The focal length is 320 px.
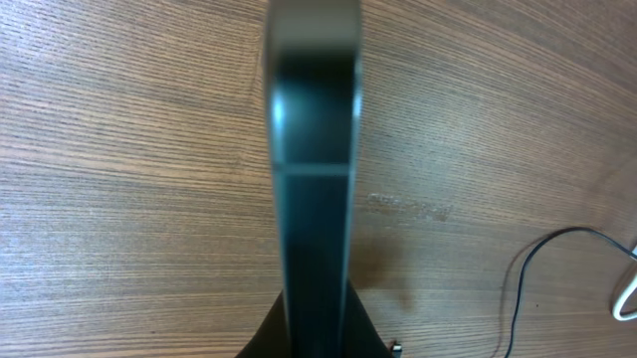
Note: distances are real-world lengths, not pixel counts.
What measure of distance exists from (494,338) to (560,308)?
11.1cm

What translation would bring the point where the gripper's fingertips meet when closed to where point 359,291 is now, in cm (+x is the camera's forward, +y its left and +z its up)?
(19.4, -3.7, -6.7)

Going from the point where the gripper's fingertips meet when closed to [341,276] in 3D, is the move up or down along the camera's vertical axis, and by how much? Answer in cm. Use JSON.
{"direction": "up", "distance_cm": 1.8}

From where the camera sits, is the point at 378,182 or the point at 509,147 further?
the point at 509,147

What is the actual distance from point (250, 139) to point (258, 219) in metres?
0.06

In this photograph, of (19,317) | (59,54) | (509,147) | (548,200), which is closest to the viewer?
(59,54)

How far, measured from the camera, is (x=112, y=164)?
0.18m

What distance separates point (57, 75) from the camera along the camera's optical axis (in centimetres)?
16.1

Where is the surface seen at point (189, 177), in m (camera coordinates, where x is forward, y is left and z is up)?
(0.202, 0.081, 0.002)

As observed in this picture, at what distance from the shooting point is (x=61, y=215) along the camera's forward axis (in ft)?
0.61

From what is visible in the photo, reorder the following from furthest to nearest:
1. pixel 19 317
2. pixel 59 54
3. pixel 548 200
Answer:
1. pixel 548 200
2. pixel 19 317
3. pixel 59 54

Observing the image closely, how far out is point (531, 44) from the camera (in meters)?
0.25

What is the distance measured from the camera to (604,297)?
0.46 meters

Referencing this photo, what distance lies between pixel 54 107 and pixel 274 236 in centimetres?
14.9

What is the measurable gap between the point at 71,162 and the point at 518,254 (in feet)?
1.32

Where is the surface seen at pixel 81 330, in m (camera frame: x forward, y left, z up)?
(0.216, 0.161, -0.102)

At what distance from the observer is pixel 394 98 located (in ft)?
0.75

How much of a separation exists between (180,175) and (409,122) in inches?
6.42

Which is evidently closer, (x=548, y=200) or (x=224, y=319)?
(x=224, y=319)

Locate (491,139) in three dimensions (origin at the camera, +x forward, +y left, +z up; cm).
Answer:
(27.2, -14.6, 3.4)

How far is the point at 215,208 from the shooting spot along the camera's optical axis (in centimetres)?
21.5

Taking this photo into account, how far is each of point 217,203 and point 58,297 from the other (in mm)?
116

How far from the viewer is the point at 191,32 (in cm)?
17.3

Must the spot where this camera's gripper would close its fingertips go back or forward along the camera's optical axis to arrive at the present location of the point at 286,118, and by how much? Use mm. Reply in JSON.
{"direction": "back", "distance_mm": 56}

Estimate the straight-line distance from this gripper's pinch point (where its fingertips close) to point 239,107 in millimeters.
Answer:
136

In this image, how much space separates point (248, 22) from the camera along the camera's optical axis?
18.0 centimetres

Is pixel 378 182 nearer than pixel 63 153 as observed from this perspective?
No
